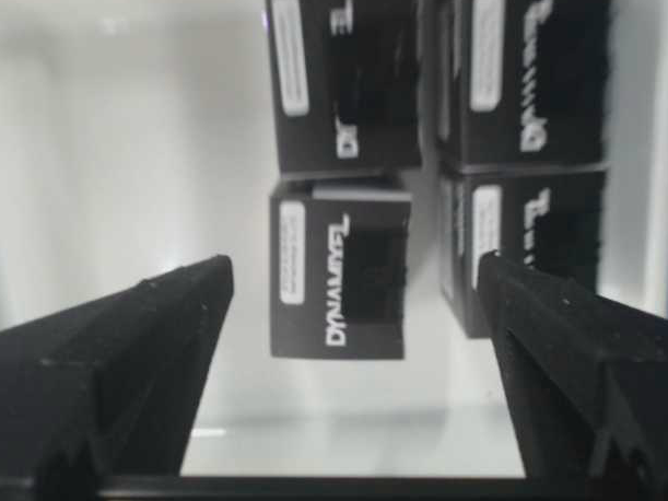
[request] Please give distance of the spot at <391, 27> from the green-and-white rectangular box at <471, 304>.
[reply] I can't tell, because I don't see any green-and-white rectangular box.
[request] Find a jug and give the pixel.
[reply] I'd need a view that shows the jug, and this one doesn't.
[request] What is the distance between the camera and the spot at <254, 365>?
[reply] About 306 mm from the camera.
